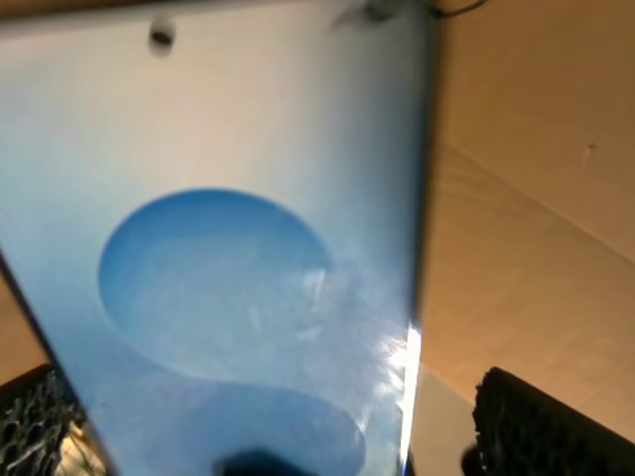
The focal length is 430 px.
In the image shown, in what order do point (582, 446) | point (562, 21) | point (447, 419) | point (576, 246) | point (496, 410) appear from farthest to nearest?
point (447, 419)
point (576, 246)
point (562, 21)
point (496, 410)
point (582, 446)

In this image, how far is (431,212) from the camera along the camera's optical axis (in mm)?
908

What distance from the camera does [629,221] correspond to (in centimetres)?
79.1

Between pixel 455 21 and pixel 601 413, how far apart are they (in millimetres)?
789

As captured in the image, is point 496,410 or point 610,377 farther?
point 610,377

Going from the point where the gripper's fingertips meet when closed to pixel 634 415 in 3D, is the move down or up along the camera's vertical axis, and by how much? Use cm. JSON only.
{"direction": "down", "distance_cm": 29.7}

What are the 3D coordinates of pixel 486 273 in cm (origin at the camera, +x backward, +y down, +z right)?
(-89.6, 7.1, 33.5)

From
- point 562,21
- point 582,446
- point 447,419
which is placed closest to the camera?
point 582,446

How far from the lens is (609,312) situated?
2.725 feet

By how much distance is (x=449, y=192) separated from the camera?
0.888 meters

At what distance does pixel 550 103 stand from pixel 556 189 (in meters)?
0.153

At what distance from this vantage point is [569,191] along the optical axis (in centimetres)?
81.3

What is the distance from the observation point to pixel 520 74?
0.798m

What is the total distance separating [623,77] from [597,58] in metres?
0.051

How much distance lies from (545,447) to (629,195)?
865 mm

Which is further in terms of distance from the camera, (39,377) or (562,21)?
(562,21)

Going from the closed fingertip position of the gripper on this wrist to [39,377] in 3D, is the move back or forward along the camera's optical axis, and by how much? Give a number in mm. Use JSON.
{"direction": "back", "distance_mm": 17}

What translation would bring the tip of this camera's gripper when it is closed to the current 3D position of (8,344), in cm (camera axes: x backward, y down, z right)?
(-22.3, 5.1, -23.6)

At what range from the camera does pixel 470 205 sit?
0.880 m

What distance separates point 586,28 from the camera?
0.752 m

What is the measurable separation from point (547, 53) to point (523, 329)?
0.515 m

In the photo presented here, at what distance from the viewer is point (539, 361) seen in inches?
35.03

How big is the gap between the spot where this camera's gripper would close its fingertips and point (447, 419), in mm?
1000

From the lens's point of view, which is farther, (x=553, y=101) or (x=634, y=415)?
(x=634, y=415)

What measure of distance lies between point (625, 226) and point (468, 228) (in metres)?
0.252

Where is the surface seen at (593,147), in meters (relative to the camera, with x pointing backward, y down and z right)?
(-0.786, -0.157, 0.475)

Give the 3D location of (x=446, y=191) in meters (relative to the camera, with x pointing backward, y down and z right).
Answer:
(-0.890, -0.094, 0.255)
